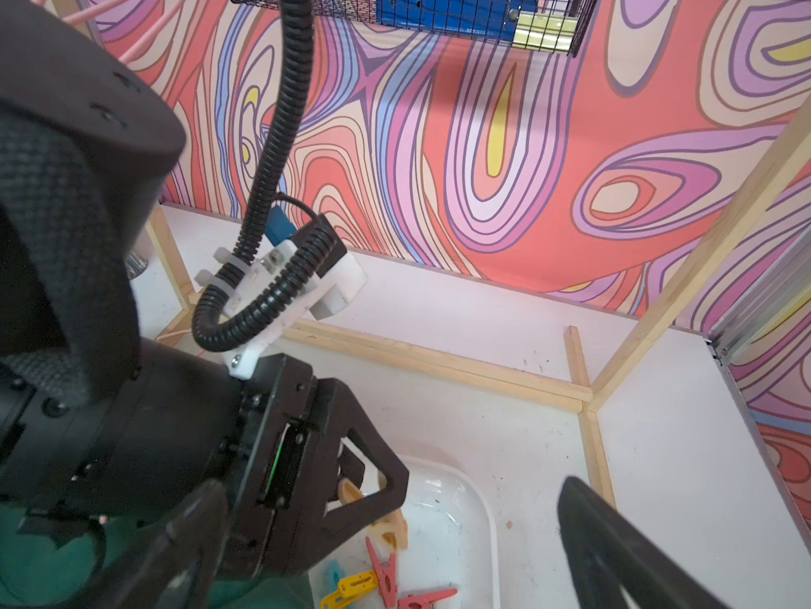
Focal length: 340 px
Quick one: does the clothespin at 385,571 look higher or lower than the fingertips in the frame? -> Lower
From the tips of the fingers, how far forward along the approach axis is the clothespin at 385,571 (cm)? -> About 12.4 centimetres
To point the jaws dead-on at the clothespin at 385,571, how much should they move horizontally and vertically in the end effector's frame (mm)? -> Left 14 millimetres / down 274 millimetres
